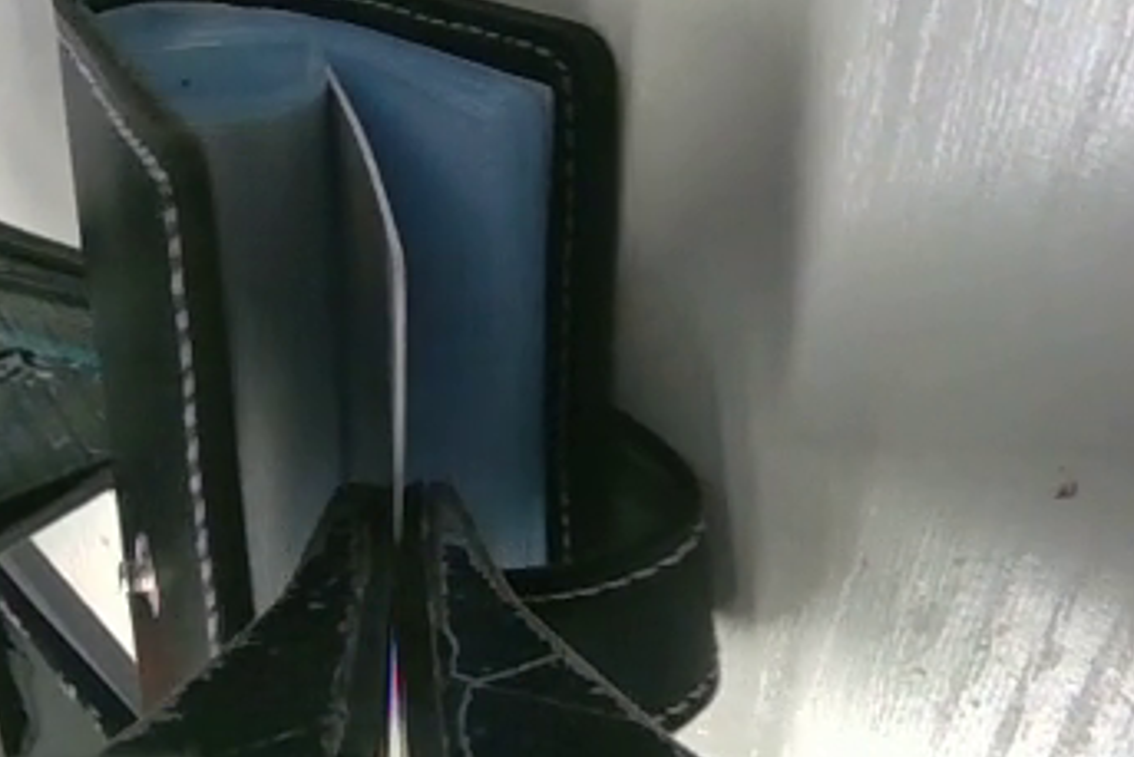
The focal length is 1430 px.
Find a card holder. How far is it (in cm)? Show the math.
Pixel: (345, 133)
Edge pixels: (107, 380), (609, 315)
Span in the image = √((609 − 107)² + (380 − 315)²) = 506 px
Real span ≈ 5.3 cm
Depth = focal length × real span / span in the image = 1430 × 5.3 / 506 = 15.0 cm
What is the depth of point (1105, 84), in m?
0.097
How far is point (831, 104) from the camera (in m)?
0.116
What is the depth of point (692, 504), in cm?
14.3
